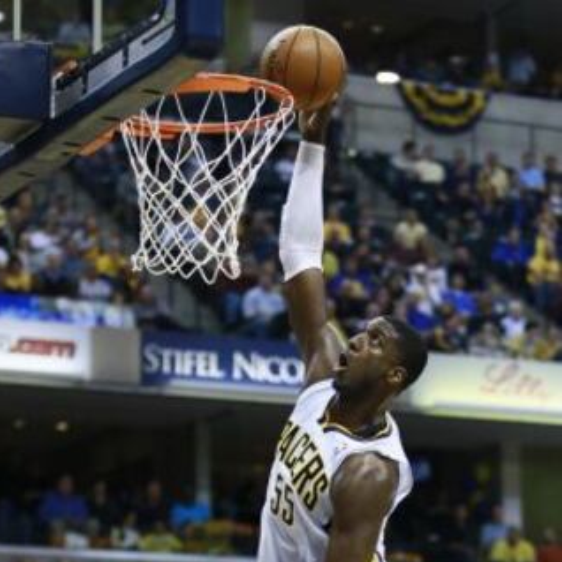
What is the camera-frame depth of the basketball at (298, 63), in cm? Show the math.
Edges: (304, 24), (304, 112)
Actual size across the line of sight ~ 29.7 cm
Size in the image = 112 - 24 = 88 px
Focal length ~ 2160 px
Distance from the camera = focal length * actual size / size in the image = 2160 * 29.7 / 88 = 729.0 cm
